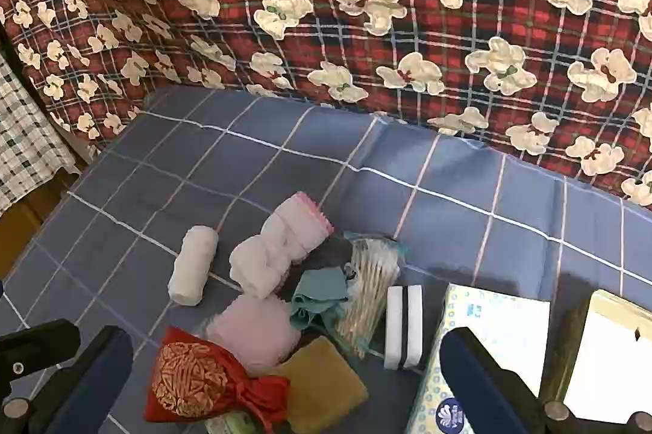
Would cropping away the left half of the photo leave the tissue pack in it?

yes

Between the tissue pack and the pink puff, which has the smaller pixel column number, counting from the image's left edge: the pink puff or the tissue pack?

the pink puff

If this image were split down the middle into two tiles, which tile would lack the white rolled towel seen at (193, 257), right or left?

right

